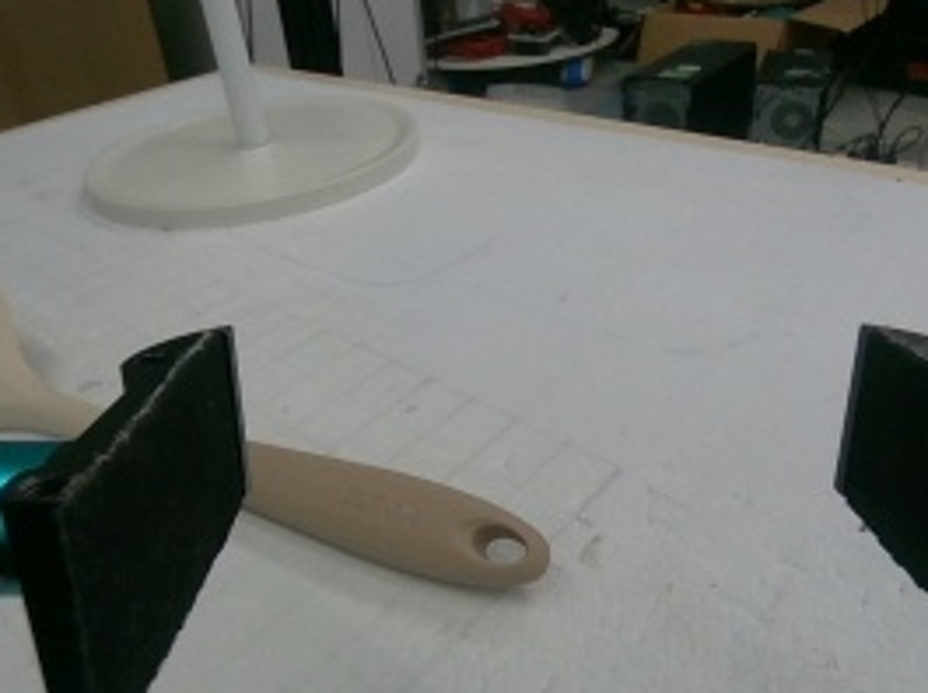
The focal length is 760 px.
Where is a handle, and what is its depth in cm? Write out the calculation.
Location: (383, 512)
Edge pixels: (379, 562), (408, 476)
Apparent span = sqrt((408 - 379)^2 + (562 - 476)^2) = 91 px
Real span: about 2.3 cm
Distance from the camera = focal length * real span / apparent span = 760 * 2.3 / 91 = 19.2 cm
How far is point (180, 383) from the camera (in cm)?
8.2
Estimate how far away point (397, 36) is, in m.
2.408
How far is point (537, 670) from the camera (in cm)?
17.3
